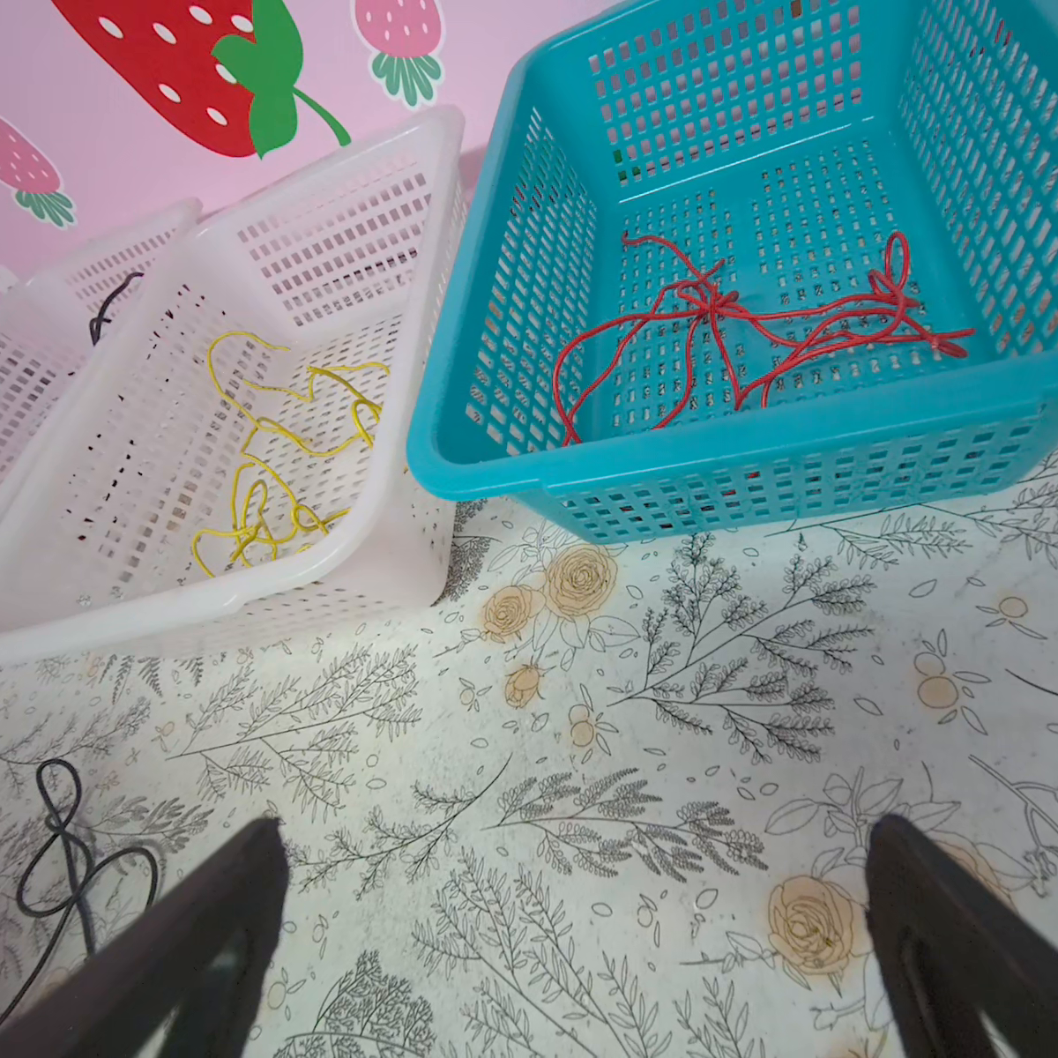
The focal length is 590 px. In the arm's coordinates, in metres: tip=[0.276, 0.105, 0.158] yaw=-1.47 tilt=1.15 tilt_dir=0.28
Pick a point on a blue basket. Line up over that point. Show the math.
Blue basket: pixel (765, 130)
Where the gripper would land: (723, 928)
Gap right in the picture ≈ 0.101 m
Gap up in the picture ≈ 0.419 m
Picture right, in the arm's axes = (cos(yaw), sin(yaw)) = (cos(-1.47), sin(-1.47)) = (0.101, -0.995)
Picture up, in the arm's axes = (-sin(yaw), cos(yaw)) = (0.995, 0.101)
Move = gap right × picture right + gap up × picture up = 0.101 × (0.101, -0.995) + 0.419 × (0.995, 0.101) = (0.427, -0.058) m
New position = tip + move = (0.276, 0.105) + (0.427, -0.058) = (0.703, 0.047) m
Distance to move = √(0.427² + (-0.058)²) = 0.431 m
Already lined up (within 0.02 m)? 0.431 ≥ 0.02, so no
